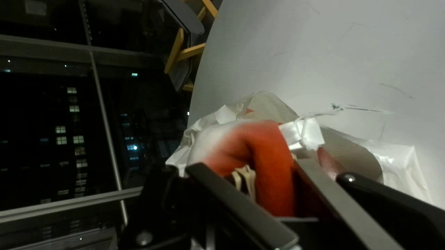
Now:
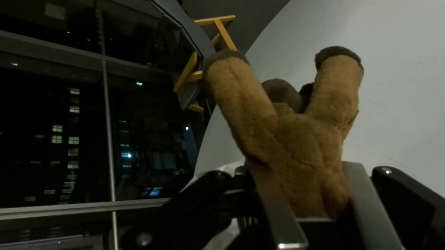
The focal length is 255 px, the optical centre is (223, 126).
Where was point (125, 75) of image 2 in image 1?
[116, 65]
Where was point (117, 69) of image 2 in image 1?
[107, 60]
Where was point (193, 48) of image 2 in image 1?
[178, 24]
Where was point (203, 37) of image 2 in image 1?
[189, 12]
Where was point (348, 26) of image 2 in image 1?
out of view
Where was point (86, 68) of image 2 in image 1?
[76, 63]
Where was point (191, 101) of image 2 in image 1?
[184, 82]
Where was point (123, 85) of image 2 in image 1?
[116, 76]
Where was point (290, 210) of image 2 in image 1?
on the gripper
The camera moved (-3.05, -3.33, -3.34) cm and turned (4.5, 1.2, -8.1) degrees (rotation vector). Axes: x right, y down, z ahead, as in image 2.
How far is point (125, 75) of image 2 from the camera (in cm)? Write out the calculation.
Match in image 1: (116, 65)
Lens distortion: small
With the camera's turn undone = (116, 65) rotated by (-4.5, -1.2, 8.1) degrees = (120, 71)
Parallax in x = 120 - 125 = -5 px, too small to triangulate
Estimated depth: about 256.2 cm
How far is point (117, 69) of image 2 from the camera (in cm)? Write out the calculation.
Match in image 1: (107, 60)
Lens distortion: small
With the camera's turn undone = (107, 60) rotated by (-4.5, -1.2, 8.1) degrees = (112, 65)
Parallax in x = 112 - 117 = -5 px, too small to triangulate
Estimated depth: about 247.1 cm
